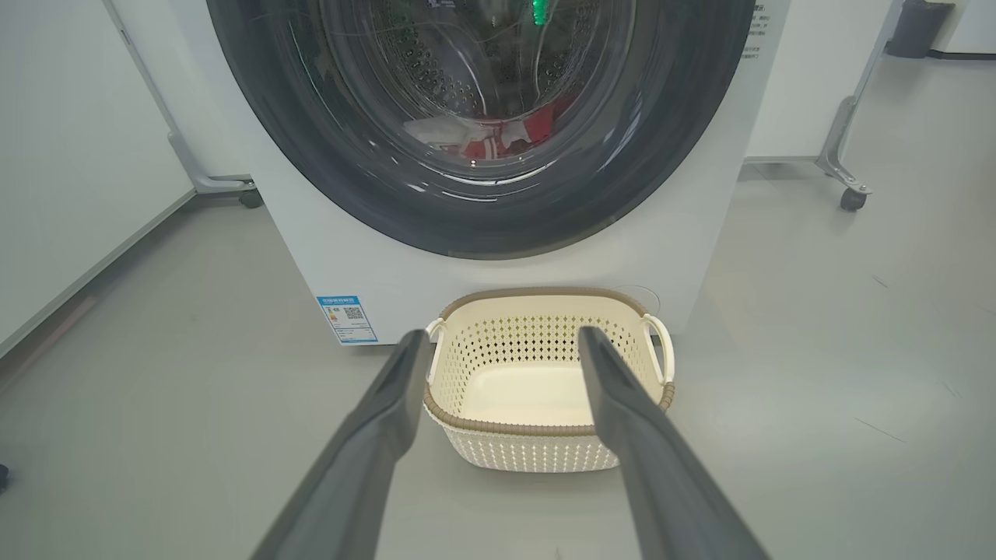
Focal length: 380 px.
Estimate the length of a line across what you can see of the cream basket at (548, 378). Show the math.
True span ≈ 23.8 cm
Opposite edges: (548, 288), (548, 472)
Apparent span = 472 - 288 = 184 px
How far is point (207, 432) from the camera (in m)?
0.560
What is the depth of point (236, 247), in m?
0.954
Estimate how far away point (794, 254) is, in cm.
80.3
